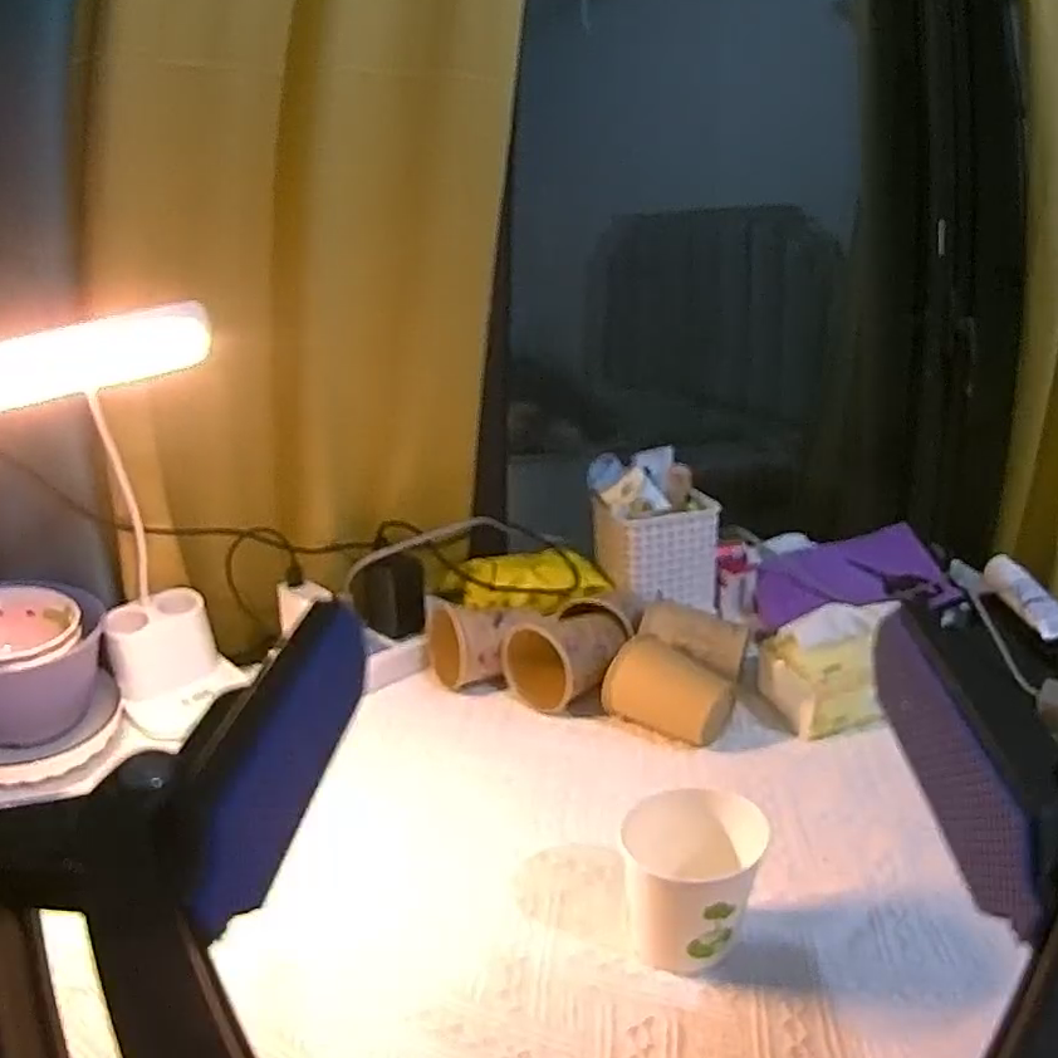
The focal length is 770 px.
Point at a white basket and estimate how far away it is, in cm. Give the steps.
Location: (665, 557)
Edges: (595, 546), (715, 552)
Size in the image = sqrt((715 - 595)^2 + (552 - 546)^2) = 120 px
True size ≈ 11.4 cm
Depth = focal length * true size / size in the image = 770 * 11.4 / 120 = 73.2 cm
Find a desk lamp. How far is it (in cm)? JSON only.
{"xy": [162, 642], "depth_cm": 49.7}
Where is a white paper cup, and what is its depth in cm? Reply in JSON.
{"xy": [692, 846], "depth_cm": 34.9}
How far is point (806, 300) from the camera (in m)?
1.19
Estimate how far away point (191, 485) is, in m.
0.54
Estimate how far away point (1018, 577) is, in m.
0.64
